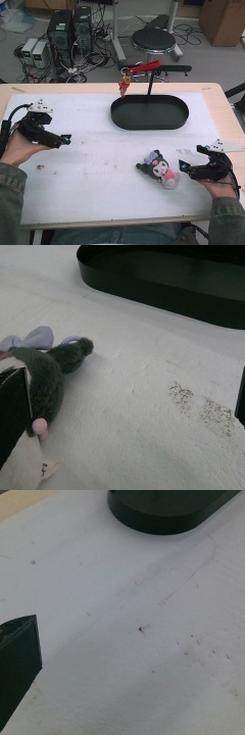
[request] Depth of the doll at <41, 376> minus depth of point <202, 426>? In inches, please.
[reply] -0.8
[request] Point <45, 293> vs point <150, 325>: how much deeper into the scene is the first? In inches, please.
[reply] 2.4
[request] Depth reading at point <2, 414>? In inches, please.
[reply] 2.7
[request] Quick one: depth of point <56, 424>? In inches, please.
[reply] 6.3
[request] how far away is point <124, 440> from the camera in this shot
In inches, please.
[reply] 5.8
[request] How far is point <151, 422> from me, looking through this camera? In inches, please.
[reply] 6.2
